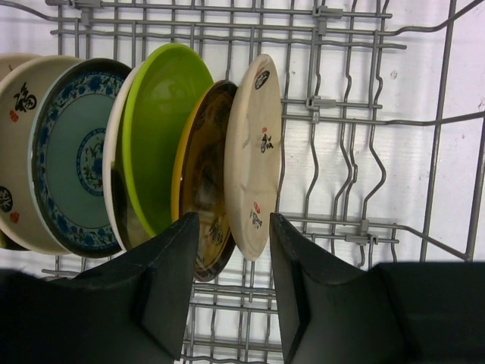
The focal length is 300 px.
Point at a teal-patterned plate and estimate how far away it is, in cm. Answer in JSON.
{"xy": [64, 167], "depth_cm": 19.8}
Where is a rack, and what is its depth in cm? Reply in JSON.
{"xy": [304, 34], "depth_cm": 28.2}
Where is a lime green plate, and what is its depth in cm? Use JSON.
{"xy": [172, 79], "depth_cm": 20.3}
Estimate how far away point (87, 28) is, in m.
0.291
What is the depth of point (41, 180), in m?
0.176
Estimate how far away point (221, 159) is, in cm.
24.9
